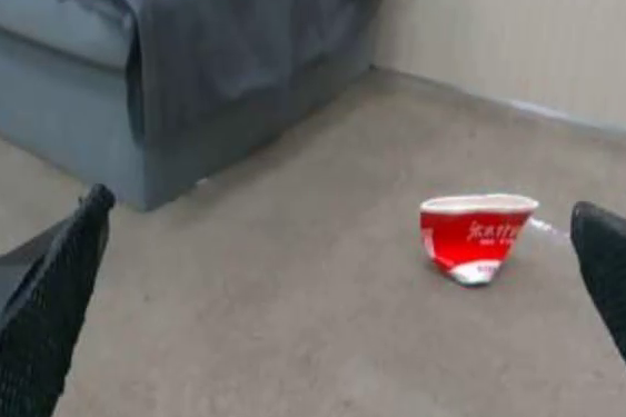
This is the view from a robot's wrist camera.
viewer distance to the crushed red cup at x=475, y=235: 72.0 centimeters
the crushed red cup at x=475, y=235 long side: 13.1 centimeters
